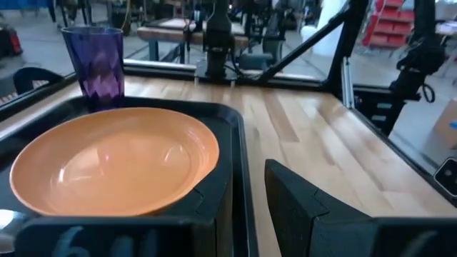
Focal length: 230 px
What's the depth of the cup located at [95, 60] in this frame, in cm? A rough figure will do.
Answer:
Around 38cm.
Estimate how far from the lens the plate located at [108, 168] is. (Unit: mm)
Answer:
Around 321mm.
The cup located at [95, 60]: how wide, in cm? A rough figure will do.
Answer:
Around 8cm.
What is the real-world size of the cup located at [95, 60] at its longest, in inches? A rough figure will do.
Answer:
Around 5in.
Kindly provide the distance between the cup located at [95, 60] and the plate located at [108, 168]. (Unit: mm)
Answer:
Around 190mm.
